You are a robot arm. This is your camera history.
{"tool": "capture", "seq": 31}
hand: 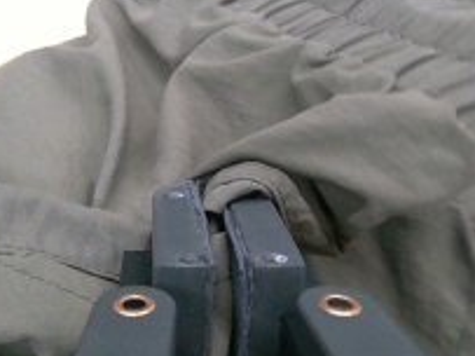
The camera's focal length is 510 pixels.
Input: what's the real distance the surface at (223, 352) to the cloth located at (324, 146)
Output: 5.8 cm
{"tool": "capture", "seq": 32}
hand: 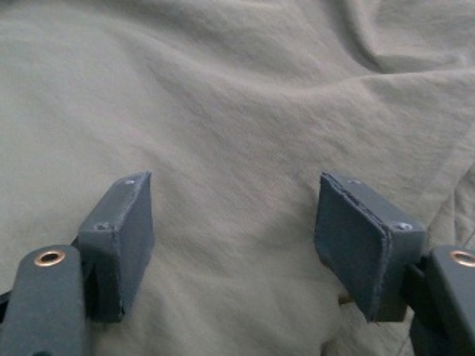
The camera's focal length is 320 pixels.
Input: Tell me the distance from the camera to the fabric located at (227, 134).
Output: 13.0 cm
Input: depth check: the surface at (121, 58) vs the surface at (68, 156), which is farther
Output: the surface at (121, 58)
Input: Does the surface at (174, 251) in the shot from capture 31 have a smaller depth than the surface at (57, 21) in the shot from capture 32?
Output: yes
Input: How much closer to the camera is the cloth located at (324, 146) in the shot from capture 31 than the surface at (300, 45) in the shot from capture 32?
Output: 3.6 cm
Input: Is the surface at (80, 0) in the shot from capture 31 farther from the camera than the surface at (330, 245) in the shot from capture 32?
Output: yes
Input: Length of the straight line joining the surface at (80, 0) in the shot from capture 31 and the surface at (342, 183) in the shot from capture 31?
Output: 19.1 cm
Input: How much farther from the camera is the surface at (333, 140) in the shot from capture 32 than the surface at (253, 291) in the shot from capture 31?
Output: 4.9 cm
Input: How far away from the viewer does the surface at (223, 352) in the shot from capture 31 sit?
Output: 9.1 cm
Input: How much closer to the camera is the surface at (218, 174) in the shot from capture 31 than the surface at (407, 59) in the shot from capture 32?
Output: 4.1 cm
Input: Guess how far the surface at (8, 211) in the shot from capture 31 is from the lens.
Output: 12.0 cm
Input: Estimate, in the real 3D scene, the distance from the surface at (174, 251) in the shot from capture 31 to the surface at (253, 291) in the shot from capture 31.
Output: 1.5 cm
